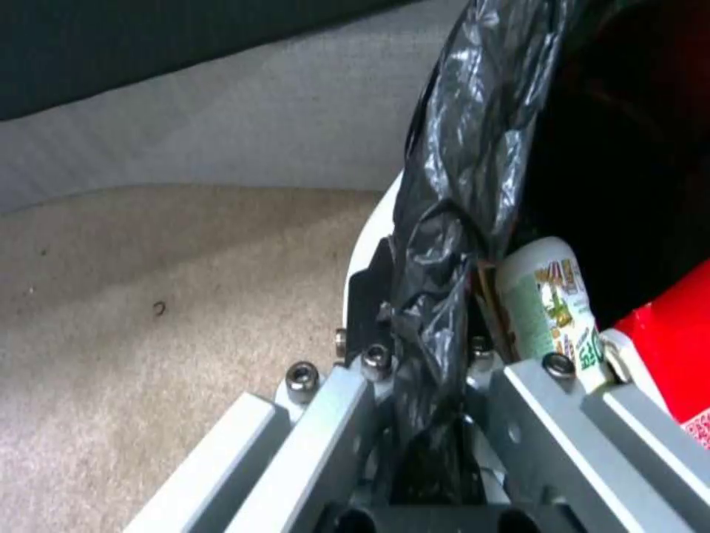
The distance between the lens and the spot at pixel (89, 92) is 30 cm.
From where the picture was taken, the spot at pixel (422, 52) is about 30 cm away.
The estimated depth of the spot at pixel (254, 377) from the camera is 39 cm.
The estimated depth of the spot at pixel (146, 87) from the camera is 37 cm.
By my estimate, the spot at pixel (100, 284) is 46 cm from the camera.
In the real scene, the spot at pixel (401, 65) and the spot at pixel (254, 377) are separated by 28 cm, point to point.
Of the spot at pixel (294, 349) and the spot at pixel (401, 65), the one with the larger depth is the spot at pixel (294, 349).
